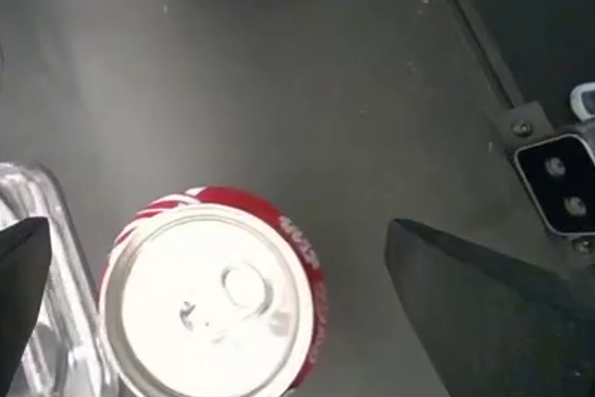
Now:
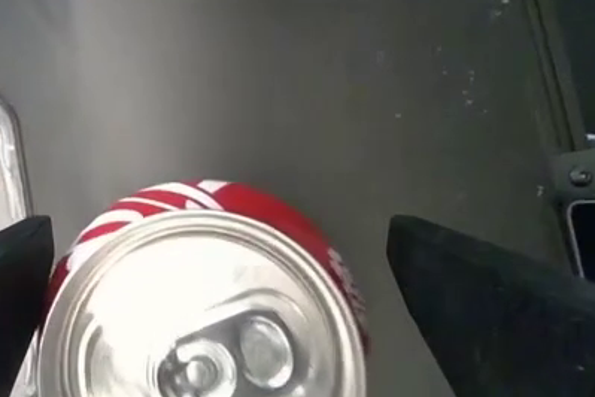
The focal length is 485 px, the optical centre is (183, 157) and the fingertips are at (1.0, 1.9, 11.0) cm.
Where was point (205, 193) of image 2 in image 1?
[189, 196]
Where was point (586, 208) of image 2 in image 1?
[527, 152]
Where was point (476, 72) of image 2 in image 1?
[416, 62]
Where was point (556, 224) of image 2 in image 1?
[511, 171]
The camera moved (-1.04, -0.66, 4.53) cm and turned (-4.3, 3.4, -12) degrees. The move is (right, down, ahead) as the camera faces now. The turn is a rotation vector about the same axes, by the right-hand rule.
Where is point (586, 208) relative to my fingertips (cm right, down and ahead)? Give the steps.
In image 1: (527, 152)
Lens distortion: small
Without the rotation = (527, 152) rotated by (4.3, -3.4, 12) degrees = (483, 183)
Disparity in x = 483 - 586 = -103 px
Pixels from centre = 483 - 183 = 300 px
Depth = (focal length * move right - pixels from centre * move ahead) / disparity = (485 * (-1.04) - 300 * 4.53) / (-103) = (-504.4 - 1359) / (-103) = -1863.4 / (-103) = 18.1 cm
Right of the camera ~ 15.3 cm
Down from the camera ~ 1.9 cm
Offset = (right, down, depth) - fingertips = (15.3, 1.9, 18.1) - (1.0, 1.9, 11.0) = (14.3, 0.0, 7.1) cm
Would closing now pinch that exact spot? no
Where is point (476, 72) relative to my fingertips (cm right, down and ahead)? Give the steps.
In image 1: (416, 62)
Lens distortion: small
Without the rotation = (416, 62) rotated by (4.3, -3.4, 12) degrees = (403, 74)
Disparity in x = 403 - 476 = -73 px
Pixels from centre = 403 - 183 = 220 px
Depth = (focal length * move right - pixels from centre * move ahead) / disparity = (485 * (-1.04) - 220 * 4.53) / (-73) = (-504.4 - 996.6) / (-73) = -1501 / (-73) = 20.6 cm
Right of the camera = (x - centre x) * depth / focal length = (476 - 183) * 20.6 / 485 = 12.4 cm
Down from the camera = (y - centre y) * depth / focal length = (72 - 157) * 20.6 / 485 = -3.6 cm
Offset = (right, down, depth) - fingertips = (12.4, -3.6, 20.6) - (1.0, 1.9, 11.0) = (11.4, -5.5, 9.6) cm
Would closing now pinch that exact spot? no
